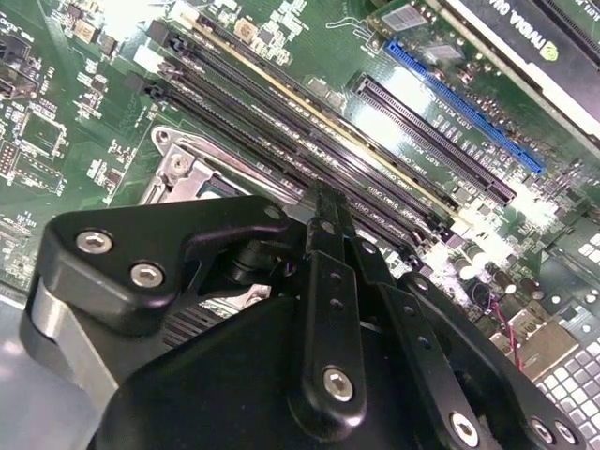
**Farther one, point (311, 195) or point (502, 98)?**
Point (311, 195).

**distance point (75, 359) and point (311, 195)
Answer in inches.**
Roughly 3.9 inches.

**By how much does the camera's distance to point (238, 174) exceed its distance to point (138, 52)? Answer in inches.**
Roughly 1.4 inches.

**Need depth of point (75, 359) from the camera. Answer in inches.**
Roughly 2.7 inches.

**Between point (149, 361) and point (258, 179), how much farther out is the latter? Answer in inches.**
Roughly 4.2 inches.

